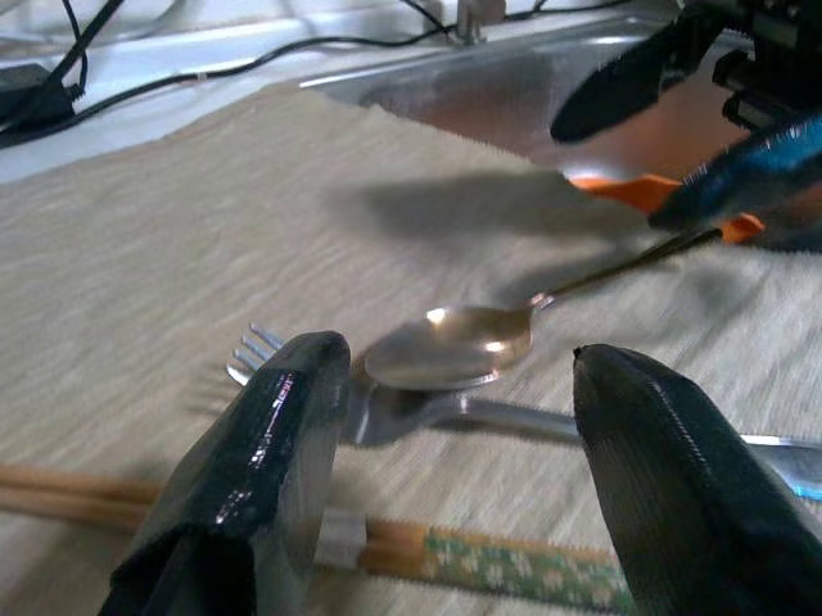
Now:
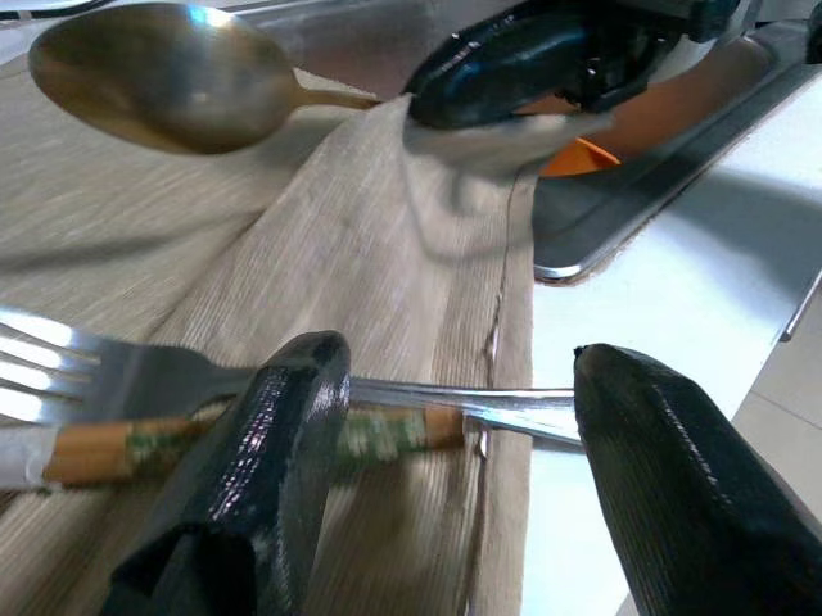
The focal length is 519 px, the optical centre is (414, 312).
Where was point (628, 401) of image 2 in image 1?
on the gripper
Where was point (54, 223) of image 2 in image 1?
[237, 285]
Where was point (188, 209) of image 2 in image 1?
[356, 279]
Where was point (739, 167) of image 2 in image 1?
out of view
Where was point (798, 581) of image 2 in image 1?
on the gripper
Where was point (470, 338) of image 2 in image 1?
hidden
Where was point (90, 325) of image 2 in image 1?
hidden
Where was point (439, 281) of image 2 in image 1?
hidden
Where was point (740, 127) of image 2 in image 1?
out of view
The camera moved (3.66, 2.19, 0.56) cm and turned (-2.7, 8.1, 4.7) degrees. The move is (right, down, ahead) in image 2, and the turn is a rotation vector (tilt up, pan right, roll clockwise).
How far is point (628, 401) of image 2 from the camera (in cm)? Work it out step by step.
Same point in image 1: it moves with the camera, so can't triangulate
Estimated depth ~ 7.9 cm
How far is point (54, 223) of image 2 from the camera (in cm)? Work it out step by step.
Same point in image 1: (237, 285)
Lens distortion: small
Corrected for the turn = (237, 285) rotated by (2.7, -8.1, -4.7) degrees = (147, 277)
Shift in x = 147 - 54 = 93 px
Pixels from centre = 147 - 414 = -267 px
Depth = (focal length * move right - pixels from centre * move ahead) / shift = (519 * 3.66 - (-267) * 0.56) / 93 = (1899.54 - (-149.52)) / 93 = 2049.06 / 93 = 22.0 cm
